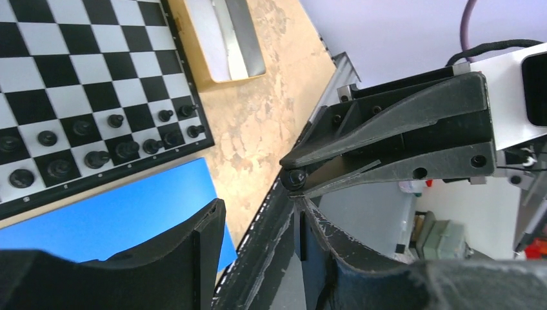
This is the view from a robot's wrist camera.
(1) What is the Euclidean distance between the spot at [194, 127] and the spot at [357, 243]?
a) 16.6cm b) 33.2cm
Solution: b) 33.2cm
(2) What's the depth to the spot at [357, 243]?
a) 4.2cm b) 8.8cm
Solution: b) 8.8cm
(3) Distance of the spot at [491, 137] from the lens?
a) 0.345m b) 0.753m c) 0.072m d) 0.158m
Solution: d) 0.158m
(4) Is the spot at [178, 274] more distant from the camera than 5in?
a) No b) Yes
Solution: a) No
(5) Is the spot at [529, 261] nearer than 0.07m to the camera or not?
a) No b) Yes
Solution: b) Yes
